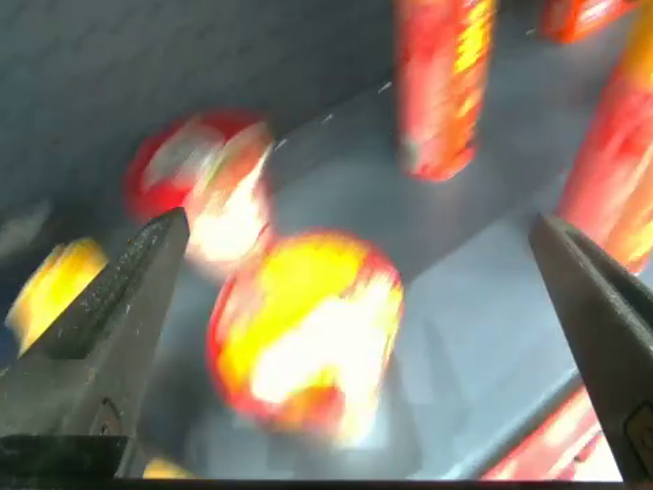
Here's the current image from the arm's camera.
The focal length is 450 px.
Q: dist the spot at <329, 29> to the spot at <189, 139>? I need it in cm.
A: 15.2 centimeters.
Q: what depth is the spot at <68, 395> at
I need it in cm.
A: 6.9 centimeters.
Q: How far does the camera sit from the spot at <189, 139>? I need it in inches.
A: 13.2 inches.
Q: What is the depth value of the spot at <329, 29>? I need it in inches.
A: 14.8 inches.
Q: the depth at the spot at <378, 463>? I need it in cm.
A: 26.3 centimeters.
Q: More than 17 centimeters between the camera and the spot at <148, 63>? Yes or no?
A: Yes.
